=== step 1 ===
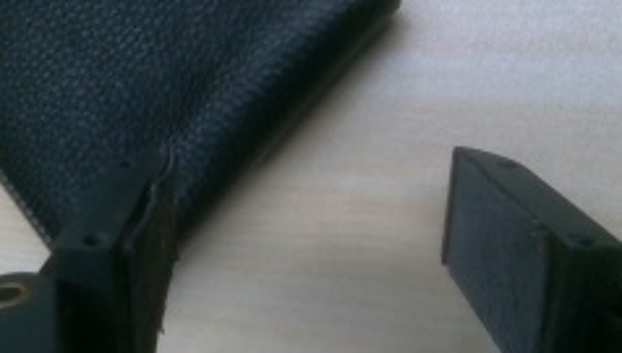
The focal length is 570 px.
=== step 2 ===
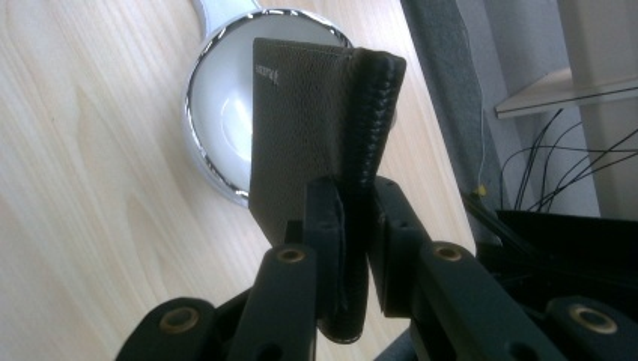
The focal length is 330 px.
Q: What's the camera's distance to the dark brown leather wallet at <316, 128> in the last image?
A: 11.5 centimetres
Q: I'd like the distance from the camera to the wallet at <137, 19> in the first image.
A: 13.4 centimetres
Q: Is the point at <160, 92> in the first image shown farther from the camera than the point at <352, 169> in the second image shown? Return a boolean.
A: true
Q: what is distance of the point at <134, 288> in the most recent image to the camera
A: 25.3 centimetres
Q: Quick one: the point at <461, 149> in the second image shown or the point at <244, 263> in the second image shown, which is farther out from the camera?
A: the point at <461, 149> in the second image shown
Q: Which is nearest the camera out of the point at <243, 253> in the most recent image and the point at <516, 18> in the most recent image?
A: the point at <243, 253> in the most recent image
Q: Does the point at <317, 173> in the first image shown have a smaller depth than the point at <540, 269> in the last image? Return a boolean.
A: true
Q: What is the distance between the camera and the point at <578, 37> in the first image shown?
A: 12.0 centimetres
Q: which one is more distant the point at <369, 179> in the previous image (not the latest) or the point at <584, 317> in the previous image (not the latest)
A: the point at <369, 179> in the previous image (not the latest)
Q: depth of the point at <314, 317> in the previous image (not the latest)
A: 13.4 centimetres
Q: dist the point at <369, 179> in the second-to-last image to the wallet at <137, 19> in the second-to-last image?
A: 6.8 centimetres
